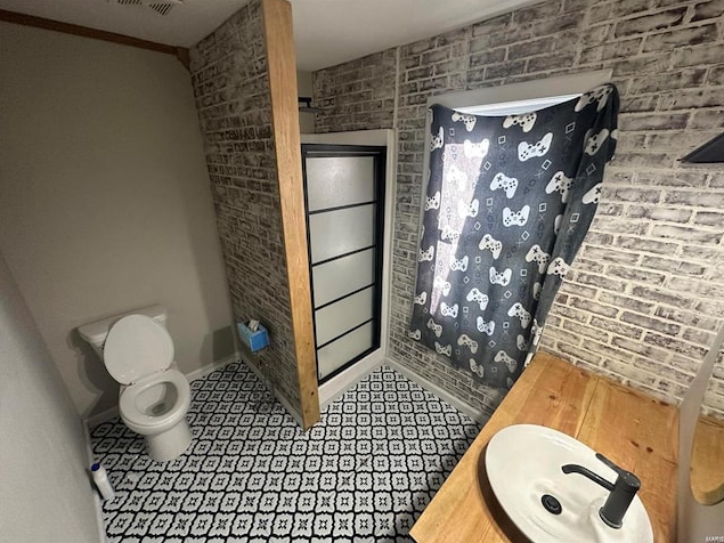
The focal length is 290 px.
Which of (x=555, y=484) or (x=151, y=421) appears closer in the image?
(x=555, y=484)

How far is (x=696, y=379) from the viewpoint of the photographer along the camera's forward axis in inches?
48.1

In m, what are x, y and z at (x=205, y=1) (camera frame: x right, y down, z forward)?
(-0.68, -1.18, 1.24)

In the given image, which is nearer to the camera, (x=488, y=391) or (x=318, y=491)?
(x=318, y=491)

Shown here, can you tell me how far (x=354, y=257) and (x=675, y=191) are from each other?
1.69 meters

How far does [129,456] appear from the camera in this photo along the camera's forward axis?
1.89 metres

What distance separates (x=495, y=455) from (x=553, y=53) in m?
1.72

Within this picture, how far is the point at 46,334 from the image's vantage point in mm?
1772

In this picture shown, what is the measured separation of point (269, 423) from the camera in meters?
2.11

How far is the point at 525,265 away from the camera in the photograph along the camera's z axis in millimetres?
1546

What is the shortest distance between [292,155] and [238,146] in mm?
455

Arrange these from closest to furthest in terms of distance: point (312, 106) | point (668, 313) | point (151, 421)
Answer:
point (668, 313) < point (151, 421) < point (312, 106)

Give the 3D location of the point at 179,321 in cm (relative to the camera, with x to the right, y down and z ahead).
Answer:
(-146, 40, 229)

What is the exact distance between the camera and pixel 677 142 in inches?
42.3

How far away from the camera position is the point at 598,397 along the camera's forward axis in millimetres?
1356

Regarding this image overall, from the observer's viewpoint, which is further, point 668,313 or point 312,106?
point 312,106

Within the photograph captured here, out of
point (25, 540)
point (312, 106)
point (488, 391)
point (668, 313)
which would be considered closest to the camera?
point (25, 540)

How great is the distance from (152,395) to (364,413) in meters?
1.50

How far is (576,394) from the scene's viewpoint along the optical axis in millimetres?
1377

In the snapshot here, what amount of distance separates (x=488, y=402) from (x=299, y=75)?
2.92 meters

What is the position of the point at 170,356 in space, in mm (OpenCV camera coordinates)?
(-1344, 594, 2006)

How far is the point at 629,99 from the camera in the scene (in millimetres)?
1141

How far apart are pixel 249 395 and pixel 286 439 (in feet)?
1.84
